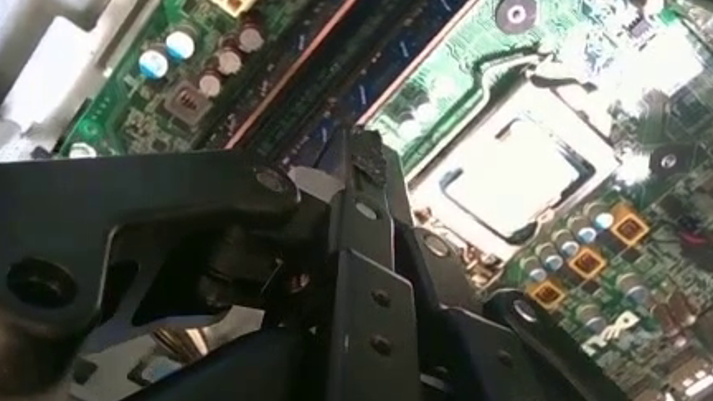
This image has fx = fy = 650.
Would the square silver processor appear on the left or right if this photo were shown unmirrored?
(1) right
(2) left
(1)
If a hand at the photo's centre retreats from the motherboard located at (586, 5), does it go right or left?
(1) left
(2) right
(1)
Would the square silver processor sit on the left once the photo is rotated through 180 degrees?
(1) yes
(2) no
(1)
